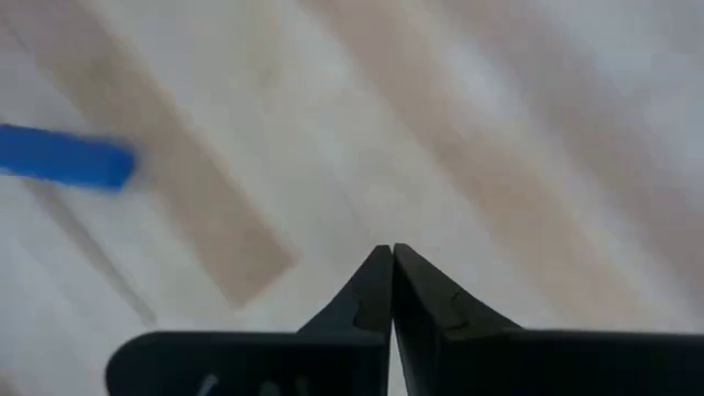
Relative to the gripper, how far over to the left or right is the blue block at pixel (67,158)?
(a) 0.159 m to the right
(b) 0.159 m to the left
b
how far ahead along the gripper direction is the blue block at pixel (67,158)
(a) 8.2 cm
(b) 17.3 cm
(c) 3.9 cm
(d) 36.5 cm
a
